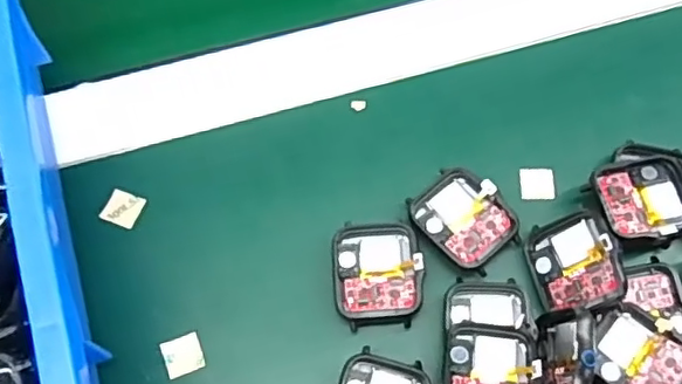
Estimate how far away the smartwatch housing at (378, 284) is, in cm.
28.4
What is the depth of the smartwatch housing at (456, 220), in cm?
29.4
